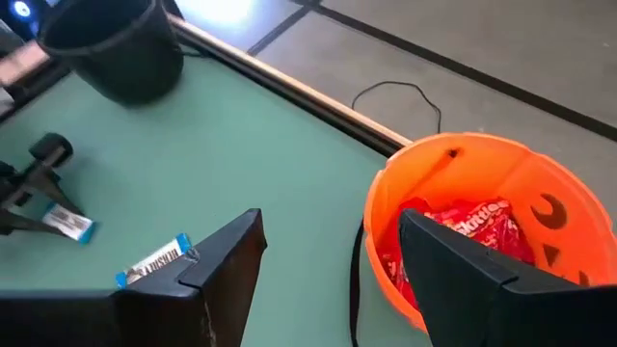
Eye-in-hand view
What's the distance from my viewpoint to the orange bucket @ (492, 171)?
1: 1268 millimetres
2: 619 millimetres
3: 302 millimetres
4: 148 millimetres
3: 302 millimetres
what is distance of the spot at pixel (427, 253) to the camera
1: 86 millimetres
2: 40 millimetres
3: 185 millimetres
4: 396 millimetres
1: 86 millimetres
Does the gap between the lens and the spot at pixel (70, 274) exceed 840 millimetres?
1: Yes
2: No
2: No
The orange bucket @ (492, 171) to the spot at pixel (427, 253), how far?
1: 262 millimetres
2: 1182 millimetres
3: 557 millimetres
1: 262 millimetres
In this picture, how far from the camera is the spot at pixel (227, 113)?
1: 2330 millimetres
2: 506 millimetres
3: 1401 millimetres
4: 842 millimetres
2: 506 millimetres
